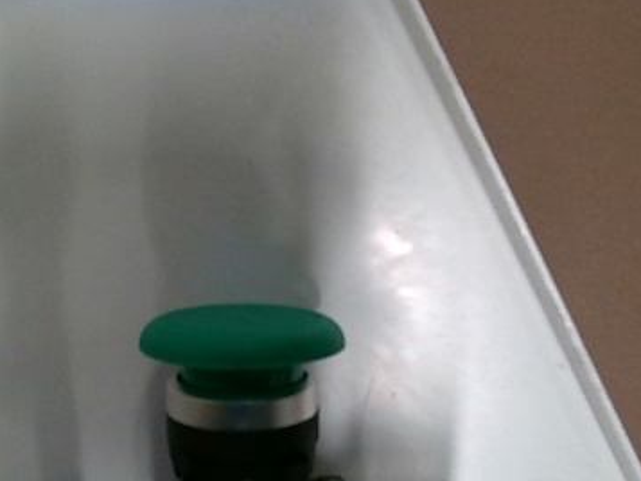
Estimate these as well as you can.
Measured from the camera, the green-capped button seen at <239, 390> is 12.8cm away.
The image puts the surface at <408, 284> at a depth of 15.4cm.
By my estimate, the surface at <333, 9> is 14.9cm from the camera.
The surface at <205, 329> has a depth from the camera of 12.8cm.
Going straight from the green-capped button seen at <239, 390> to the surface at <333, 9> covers 8.1cm.
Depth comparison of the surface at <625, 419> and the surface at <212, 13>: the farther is the surface at <625, 419>.
